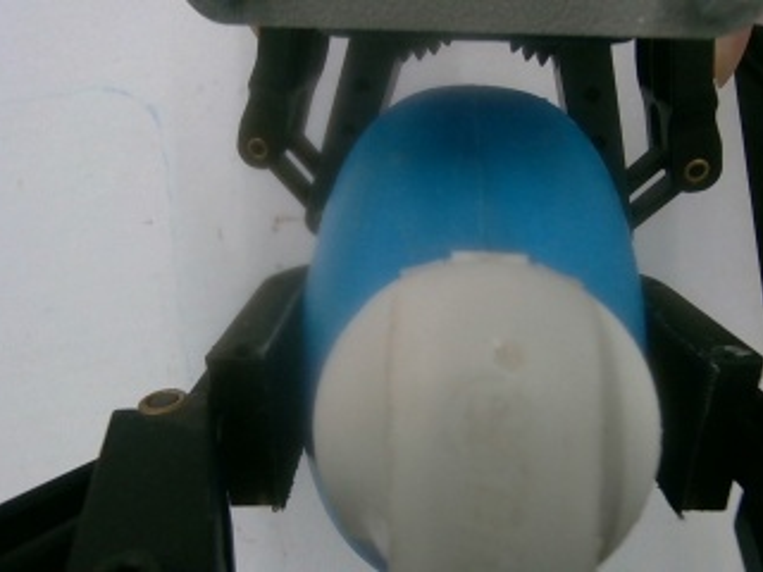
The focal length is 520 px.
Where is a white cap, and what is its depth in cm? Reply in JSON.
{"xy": [487, 418], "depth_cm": 5.6}
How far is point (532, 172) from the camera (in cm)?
7.3
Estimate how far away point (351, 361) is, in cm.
6.3
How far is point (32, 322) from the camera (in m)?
0.276
